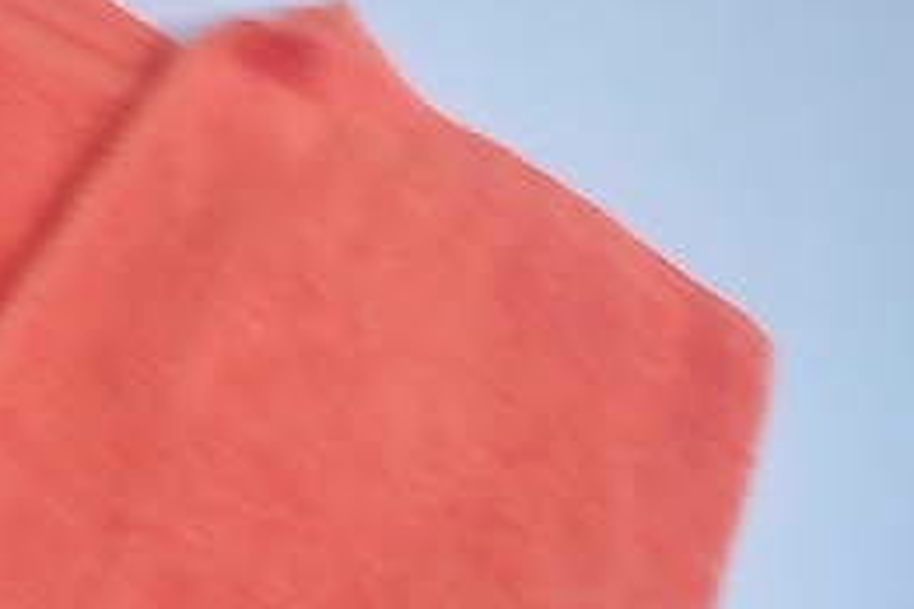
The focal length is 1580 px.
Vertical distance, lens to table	8.7 inches.
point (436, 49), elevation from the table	0.0 inches.
